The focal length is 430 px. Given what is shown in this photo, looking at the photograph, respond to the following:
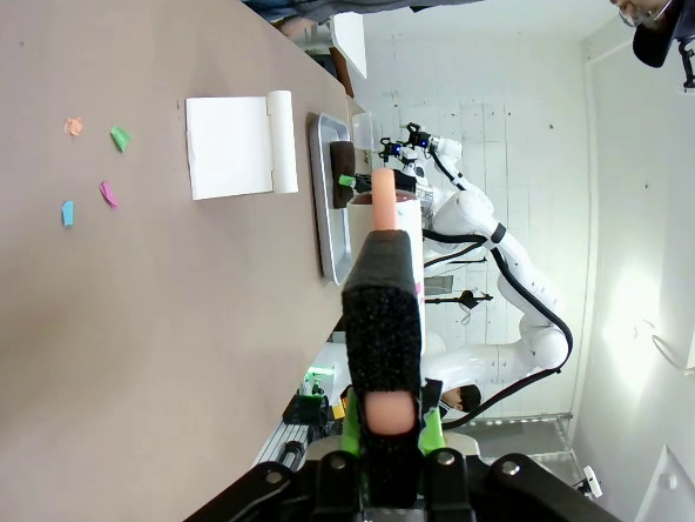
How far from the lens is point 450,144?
2.062 m

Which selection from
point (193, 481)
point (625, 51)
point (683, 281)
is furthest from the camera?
point (625, 51)

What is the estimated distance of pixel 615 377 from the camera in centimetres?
303.3

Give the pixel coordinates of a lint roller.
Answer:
(384, 220)

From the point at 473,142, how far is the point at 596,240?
147.2cm

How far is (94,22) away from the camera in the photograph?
244mm

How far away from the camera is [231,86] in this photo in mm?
482

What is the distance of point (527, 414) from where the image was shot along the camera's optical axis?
4.091 meters

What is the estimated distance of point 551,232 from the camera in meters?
3.660

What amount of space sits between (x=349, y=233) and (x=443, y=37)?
3.235m

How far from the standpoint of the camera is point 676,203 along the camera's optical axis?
84.57 inches

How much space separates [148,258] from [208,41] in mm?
257

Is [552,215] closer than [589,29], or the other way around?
[589,29]

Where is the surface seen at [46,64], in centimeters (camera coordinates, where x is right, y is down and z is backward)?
(-19.6, -12.9, -20.7)

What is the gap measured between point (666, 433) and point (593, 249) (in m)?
1.894

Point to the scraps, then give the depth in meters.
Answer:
(109, 194), 0.282 meters

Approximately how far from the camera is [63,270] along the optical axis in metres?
0.237

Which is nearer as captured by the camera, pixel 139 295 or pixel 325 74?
pixel 139 295

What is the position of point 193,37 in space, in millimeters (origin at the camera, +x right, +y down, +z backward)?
(-163, -236, -387)
